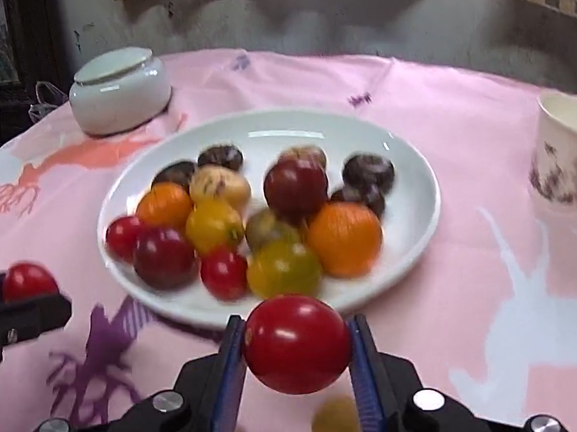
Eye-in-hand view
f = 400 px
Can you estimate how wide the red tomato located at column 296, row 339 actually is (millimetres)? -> 30
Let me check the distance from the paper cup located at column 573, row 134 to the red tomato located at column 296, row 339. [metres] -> 0.262
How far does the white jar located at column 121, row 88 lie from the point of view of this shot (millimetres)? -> 417
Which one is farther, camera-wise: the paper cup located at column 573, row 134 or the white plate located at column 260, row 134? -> white plate
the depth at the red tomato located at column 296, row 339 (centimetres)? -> 10.3
